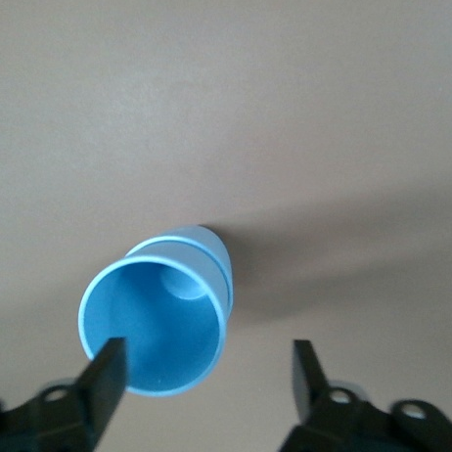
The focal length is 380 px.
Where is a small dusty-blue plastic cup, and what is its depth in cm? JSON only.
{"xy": [163, 297], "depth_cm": 30.9}
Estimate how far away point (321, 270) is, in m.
0.35
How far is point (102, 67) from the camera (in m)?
0.33
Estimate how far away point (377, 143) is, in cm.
33.0
